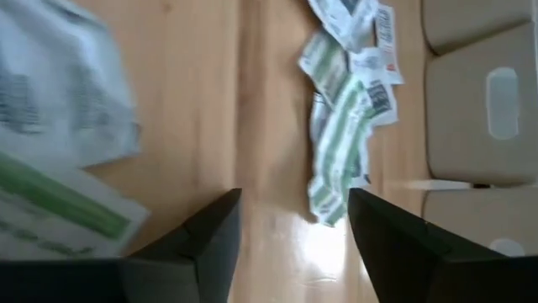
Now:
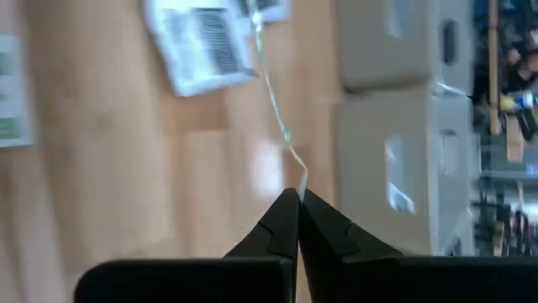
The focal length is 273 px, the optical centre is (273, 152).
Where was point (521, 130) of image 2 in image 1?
out of view
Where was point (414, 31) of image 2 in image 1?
[517, 135]
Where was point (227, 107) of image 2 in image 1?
hidden
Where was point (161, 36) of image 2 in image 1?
[317, 146]
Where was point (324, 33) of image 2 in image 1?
[417, 124]
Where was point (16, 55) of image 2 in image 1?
[230, 173]
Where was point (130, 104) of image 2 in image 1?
[290, 208]
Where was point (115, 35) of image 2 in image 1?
[286, 147]
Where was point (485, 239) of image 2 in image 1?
out of view
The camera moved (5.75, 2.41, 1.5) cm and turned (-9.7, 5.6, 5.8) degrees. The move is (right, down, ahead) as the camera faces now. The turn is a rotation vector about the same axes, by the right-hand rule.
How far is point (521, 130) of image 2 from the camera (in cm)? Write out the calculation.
Match in image 1: out of view, so can't triangulate
Estimated depth ≈ 242.8 cm
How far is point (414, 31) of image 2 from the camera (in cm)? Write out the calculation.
Match in image 1: (517, 135)
Lens distortion: small
With the camera's turn undone = (517, 135) rotated by (9.7, -5.6, -5.8) degrees = (474, 68)
Disparity in x = 474 − 414 = 60 px
Pixels from centre = 474 − 273 = 201 px
Depth = (focal length × move right − pixels from centre × move ahead) ÷ disparity = (273 × 5.75 − 201 × 1.5) ÷ 60 = (1569.75 − 301.5) ÷ 60 = 1268.25 ÷ 60 = 21.1 cm
